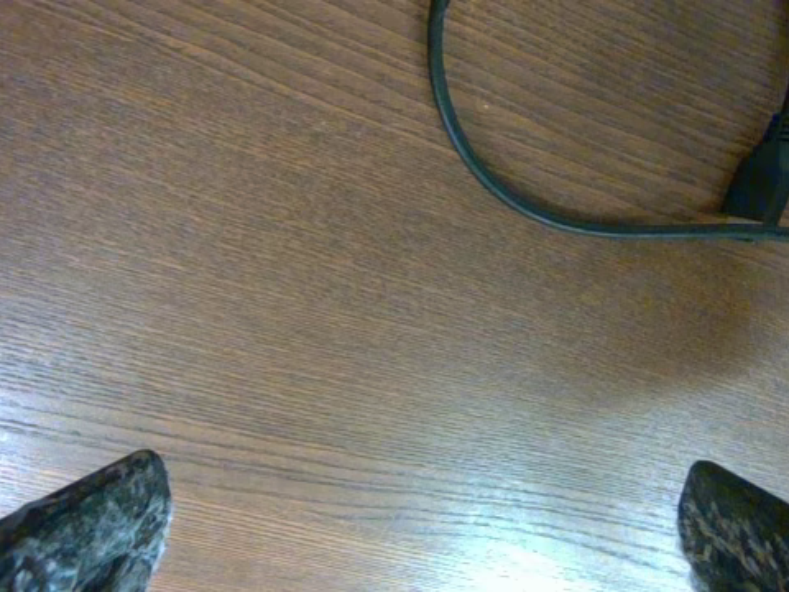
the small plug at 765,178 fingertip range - 200 mm
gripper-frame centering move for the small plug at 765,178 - 135 mm to the right, 20 mm up
